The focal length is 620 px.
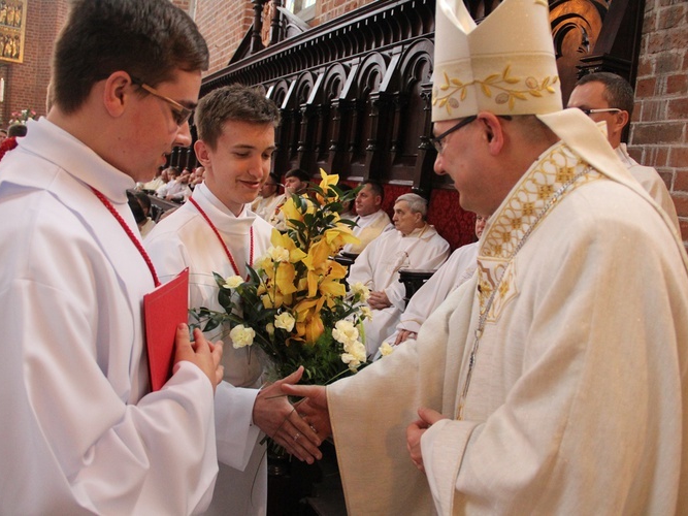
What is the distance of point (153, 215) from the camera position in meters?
10.2

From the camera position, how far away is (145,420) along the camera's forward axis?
3.81 feet

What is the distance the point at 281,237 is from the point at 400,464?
0.80 meters

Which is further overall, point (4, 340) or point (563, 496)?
point (563, 496)

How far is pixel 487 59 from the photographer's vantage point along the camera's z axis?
1.56 metres

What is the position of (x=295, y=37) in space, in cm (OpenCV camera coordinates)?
(-68, -308, 873)

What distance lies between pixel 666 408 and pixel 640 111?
2.72 metres

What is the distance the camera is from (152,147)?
129cm

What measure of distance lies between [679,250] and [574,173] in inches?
10.9

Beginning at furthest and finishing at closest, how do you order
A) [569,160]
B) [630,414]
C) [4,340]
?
[569,160] → [630,414] → [4,340]

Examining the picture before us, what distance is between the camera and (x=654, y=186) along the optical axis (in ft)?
9.42

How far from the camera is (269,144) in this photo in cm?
229

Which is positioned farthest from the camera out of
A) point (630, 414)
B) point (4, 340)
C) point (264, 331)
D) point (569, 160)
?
point (264, 331)

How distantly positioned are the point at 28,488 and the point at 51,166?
58 centimetres

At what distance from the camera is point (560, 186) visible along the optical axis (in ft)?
4.62

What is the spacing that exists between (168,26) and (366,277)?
4.98m

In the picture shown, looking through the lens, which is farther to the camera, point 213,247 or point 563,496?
point 213,247

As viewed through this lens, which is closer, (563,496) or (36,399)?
(36,399)

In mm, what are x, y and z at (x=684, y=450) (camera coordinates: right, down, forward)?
(724, 409, 1307)

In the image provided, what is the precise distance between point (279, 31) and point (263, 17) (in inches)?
51.1

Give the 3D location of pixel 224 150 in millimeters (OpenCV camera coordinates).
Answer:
(-425, -384, 2223)

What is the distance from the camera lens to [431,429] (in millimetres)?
1466

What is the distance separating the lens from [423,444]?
1471 mm
